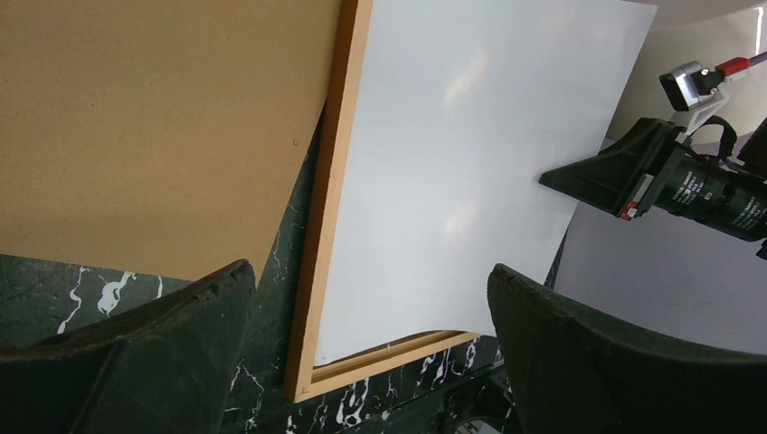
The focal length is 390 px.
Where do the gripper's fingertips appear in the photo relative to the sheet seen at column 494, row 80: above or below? The gripper's fingertips appear below the sheet seen at column 494, row 80 in the photo.
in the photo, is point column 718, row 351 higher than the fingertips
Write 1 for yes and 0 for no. 0.
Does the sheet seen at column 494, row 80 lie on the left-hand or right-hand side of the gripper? I'd say right.
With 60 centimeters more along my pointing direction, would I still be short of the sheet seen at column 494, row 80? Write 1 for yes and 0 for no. 0
